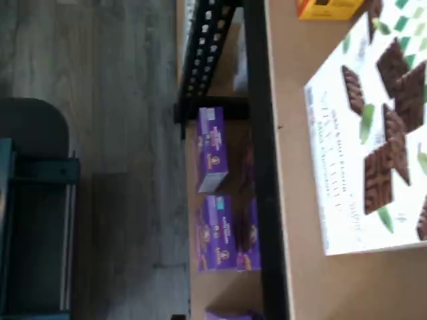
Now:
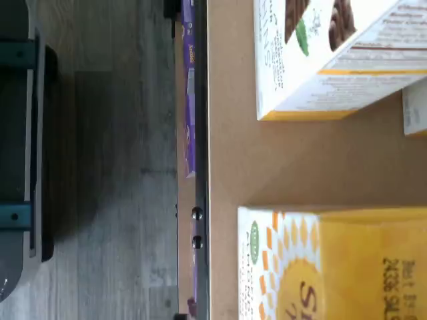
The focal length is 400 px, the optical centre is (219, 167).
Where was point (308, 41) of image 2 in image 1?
[393, 224]
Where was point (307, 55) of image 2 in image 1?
[391, 233]
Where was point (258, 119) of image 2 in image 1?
[327, 254]
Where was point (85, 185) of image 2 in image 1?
[98, 283]
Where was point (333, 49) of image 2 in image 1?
[421, 240]
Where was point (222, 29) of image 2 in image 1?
[292, 184]
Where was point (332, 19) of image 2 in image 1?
[419, 222]
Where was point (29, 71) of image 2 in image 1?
[68, 183]
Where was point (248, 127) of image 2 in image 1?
[318, 262]
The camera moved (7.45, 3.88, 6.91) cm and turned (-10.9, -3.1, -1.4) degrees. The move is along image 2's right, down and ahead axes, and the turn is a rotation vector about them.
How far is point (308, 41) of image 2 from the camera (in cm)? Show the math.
Match in image 1: (393, 224)
Lens distortion: small
Corrected for the turn = (393, 224) rotated by (10.9, 3.1, 1.4) degrees = (417, 153)
Shift in y = 153 − 41 = 112 px
Pixels from centre = 153 − 167 = -14 px
Depth = (focal length × move down − pixels from centre × move ahead) / shift = (400 × 3.88 − (-14) × 6.91) / 112 = (1552 − (-96.74)) / 112 = 1648.74 / 112 = 14.7 cm
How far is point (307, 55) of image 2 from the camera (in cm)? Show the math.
Match in image 1: (391, 233)
Lens distortion: small
Corrected for the turn = (391, 233) rotated by (10.9, 3.1, 1.4) degrees = (414, 161)
Shift in x = 414 − 307 = 107 px
Pixels from centre = 414 − 219 = 195 px
Depth = (focal length × move right − pixels from centre × move ahead) / shift = (400 × 7.45 − 195 × 6.91) / 107 = (2980 − 1347.45) / 107 = 1632.55 / 107 = 15.3 cm
